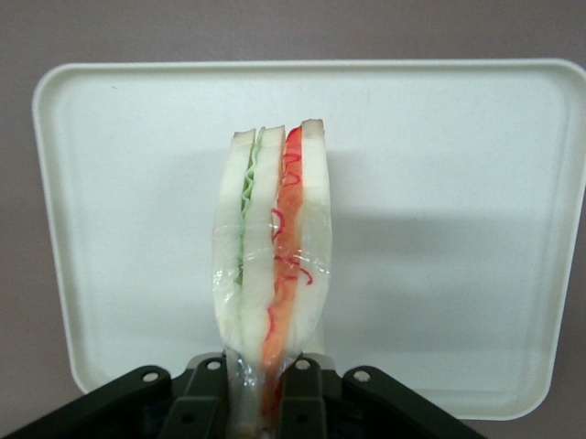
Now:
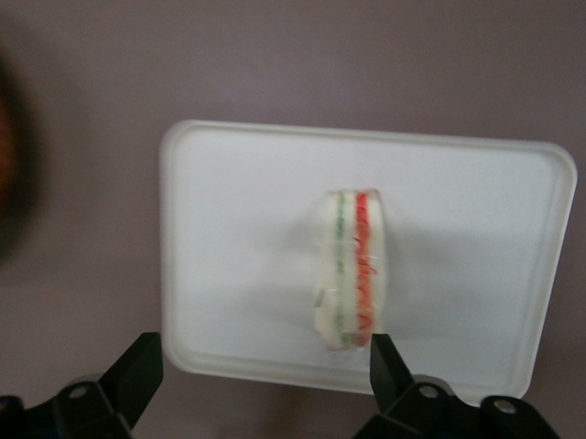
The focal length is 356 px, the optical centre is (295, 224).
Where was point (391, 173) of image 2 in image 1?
[347, 117]
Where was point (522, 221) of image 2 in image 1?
[527, 171]
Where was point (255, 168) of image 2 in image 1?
[164, 126]
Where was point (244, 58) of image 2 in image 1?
out of view
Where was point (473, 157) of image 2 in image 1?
[456, 87]
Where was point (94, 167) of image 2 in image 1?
out of view
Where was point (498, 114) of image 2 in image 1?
[486, 23]
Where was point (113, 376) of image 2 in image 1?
on the gripper
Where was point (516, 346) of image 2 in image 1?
[529, 337]
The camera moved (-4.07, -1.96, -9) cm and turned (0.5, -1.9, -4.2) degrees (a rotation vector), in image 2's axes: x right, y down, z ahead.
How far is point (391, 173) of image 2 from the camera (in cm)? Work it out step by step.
In image 1: (347, 117)
Lens distortion: small
Corrected for the turn = (347, 117) rotated by (-0.5, 1.9, 4.2) degrees = (367, 124)
Shift in y = 124 - 173 = -49 px
Pixels from centre = 124 - 224 = -100 px
Depth = (focal length × move down - pixels from centre × move ahead) / shift = (356 × (-1.96) - (-100) × (-9)) / (-49) = (-697.76 - 900) / (-49) = -1597.76 / (-49) = 32.6 cm
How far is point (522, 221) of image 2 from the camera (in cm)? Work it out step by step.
In image 1: (527, 171)
Lens distortion: small
Corrected for the turn = (527, 171) rotated by (-0.5, 1.9, 4.2) degrees = (547, 191)
Shift in y = 191 - 221 = -30 px
Pixels from centre = 191 - 224 = -33 px
Depth = (focal length × move down - pixels from centre × move ahead) / shift = (356 × (-1.96) - (-33) × (-9)) / (-30) = (-697.76 - 297) / (-30) = -994.76 / (-30) = 33.2 cm
